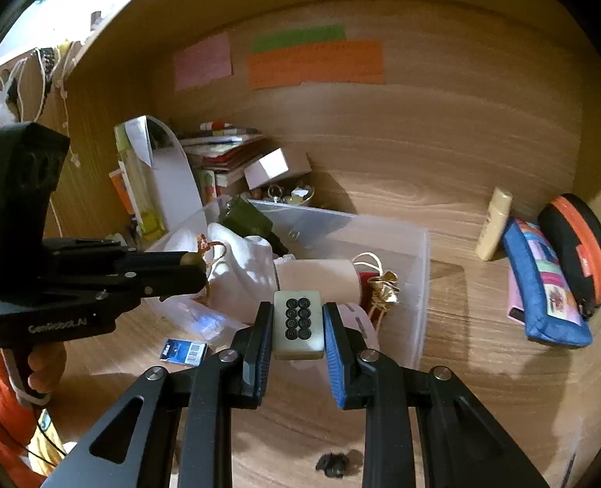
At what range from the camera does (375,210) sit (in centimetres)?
35.8

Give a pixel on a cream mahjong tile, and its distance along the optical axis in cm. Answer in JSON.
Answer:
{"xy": [298, 326], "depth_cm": 10.8}

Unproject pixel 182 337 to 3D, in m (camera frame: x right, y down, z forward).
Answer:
(-0.123, 0.097, 0.217)

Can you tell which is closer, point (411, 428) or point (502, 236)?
point (411, 428)

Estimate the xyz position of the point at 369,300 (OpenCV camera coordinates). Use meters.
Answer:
(0.064, 0.052, 0.211)

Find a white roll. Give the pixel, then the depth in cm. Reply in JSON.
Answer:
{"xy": [319, 280], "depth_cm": 18.8}

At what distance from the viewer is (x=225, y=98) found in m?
0.347

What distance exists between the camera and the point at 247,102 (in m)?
0.339

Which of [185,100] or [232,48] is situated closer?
[232,48]

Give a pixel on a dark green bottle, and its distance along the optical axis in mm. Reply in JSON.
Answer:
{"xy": [248, 221], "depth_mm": 253}

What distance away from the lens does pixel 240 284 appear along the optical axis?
0.589ft

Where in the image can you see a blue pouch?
(546, 288)

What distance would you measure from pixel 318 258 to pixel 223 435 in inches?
10.17

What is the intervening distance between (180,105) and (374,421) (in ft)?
1.749

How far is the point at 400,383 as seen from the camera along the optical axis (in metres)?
0.061

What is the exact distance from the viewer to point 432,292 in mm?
241

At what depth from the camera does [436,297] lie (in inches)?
9.21

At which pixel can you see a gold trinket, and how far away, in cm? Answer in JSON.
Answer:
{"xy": [384, 288], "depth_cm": 20.8}

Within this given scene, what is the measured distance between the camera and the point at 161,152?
301mm

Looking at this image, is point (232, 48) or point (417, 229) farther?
point (232, 48)

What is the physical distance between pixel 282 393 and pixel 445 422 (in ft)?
0.507

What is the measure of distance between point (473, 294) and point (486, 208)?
13.6cm

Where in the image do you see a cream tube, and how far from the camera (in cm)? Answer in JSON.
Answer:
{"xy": [495, 225], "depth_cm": 23.3}
